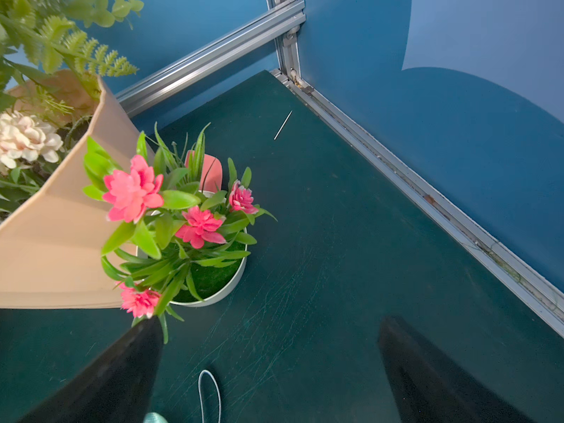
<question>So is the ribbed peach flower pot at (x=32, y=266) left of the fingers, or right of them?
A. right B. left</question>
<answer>B</answer>
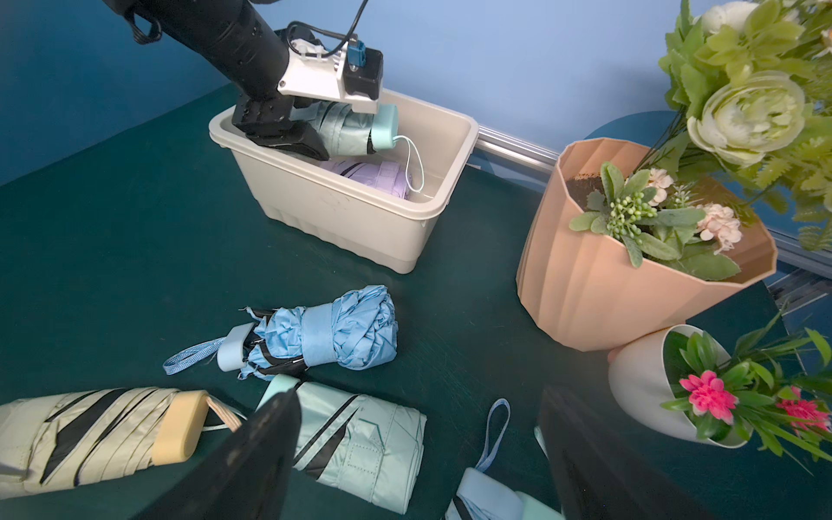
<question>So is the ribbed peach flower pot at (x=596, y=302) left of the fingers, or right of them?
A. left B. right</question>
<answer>B</answer>
